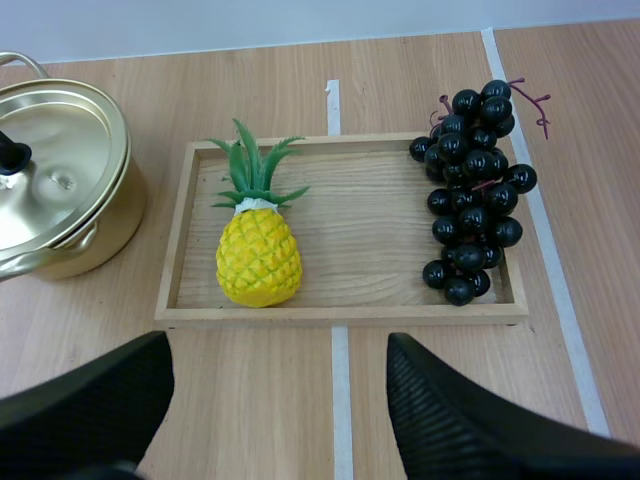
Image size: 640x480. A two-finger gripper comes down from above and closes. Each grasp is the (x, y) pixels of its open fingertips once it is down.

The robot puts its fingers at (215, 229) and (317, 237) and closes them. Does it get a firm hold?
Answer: Yes

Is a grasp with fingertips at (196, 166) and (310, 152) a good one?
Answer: No

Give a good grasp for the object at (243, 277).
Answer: [[216, 229], [305, 221]]

